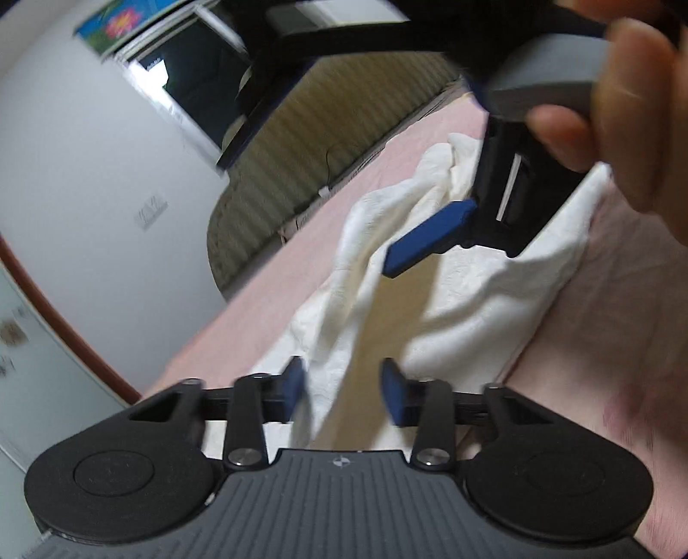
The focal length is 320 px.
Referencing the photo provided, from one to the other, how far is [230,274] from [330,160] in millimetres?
746

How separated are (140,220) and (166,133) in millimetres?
465

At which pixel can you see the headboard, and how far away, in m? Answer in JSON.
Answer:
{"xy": [310, 159], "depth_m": 1.505}

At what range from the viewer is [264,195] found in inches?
57.75

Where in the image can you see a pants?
(452, 301)

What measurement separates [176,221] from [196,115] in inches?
23.87

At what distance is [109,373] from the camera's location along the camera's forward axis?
1.33 metres

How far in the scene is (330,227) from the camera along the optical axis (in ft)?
1.71

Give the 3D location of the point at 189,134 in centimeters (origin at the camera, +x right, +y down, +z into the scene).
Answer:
(-76.1, -79.9, 137.1)

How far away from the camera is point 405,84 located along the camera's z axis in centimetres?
159.7

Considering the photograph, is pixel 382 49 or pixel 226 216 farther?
pixel 226 216

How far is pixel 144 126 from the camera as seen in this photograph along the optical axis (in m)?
1.28

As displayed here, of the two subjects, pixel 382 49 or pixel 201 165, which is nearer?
pixel 382 49

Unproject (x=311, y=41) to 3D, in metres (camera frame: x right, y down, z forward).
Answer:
(-0.010, -0.086, 0.086)

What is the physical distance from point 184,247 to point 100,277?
49.2 cm

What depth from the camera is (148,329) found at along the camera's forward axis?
141.8 cm

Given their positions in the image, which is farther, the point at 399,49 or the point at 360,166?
the point at 360,166

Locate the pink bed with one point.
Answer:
[611,344]

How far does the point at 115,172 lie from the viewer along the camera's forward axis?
1.27 metres

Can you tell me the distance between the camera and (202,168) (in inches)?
55.77
